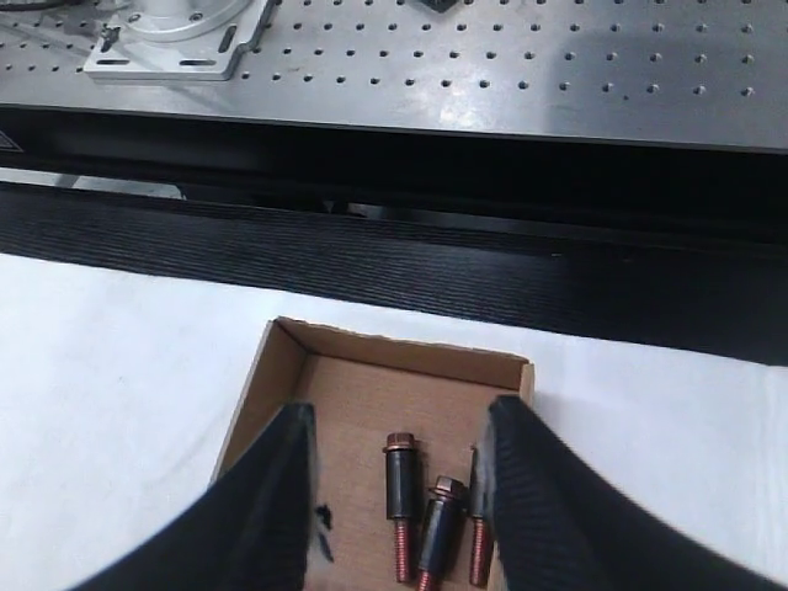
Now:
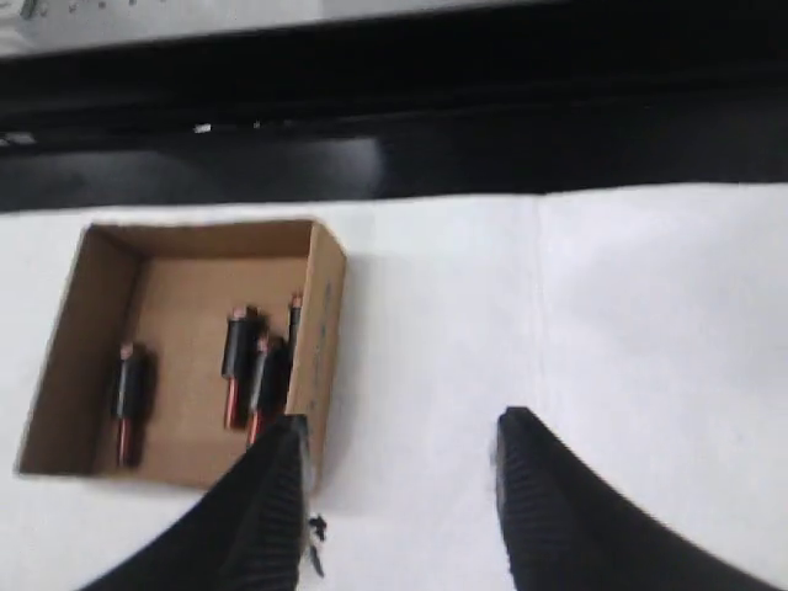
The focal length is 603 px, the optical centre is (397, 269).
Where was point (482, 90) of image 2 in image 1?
[695, 233]
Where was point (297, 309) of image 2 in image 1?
[478, 452]
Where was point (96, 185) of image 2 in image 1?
[263, 266]
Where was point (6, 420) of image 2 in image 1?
[144, 512]
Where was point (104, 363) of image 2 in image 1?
hidden
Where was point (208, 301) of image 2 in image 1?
[374, 415]
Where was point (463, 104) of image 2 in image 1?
[672, 244]
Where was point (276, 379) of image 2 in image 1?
[449, 527]
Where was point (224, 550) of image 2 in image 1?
on the gripper
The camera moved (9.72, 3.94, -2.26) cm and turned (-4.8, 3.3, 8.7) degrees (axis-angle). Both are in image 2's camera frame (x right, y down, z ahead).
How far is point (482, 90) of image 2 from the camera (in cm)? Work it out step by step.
In image 1: (695, 233)
Lens distortion: small
Corrected for the turn = (695, 233) rotated by (4.8, -3.3, -8.7) degrees = (644, 142)
Shift in x = 644 - 482 = 162 px
Pixels from centre = 644 - 397 = 247 px
Depth = (focal length * move right - pixels from centre * move ahead) / shift = (603 * 9.72 - 247 * (-2.26)) / 162 = (5861.16 - (-558.22)) / 162 = 6419.38 / 162 = 39.6 cm
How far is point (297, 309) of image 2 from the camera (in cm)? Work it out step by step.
In image 1: (478, 452)
Lens distortion: small
Corrected for the turn = (478, 452) rotated by (4.8, -3.3, -8.7) degrees = (464, 386)
Shift in x = 464 - 297 = 167 px
Pixels from centre = 464 - 397 = 67 px
Depth = (focal length * move right - pixels from centre * move ahead) / shift = (603 * 9.72 - 67 * (-2.26)) / 167 = (5861.16 - (-151.42)) / 167 = 6012.58 / 167 = 36.0 cm
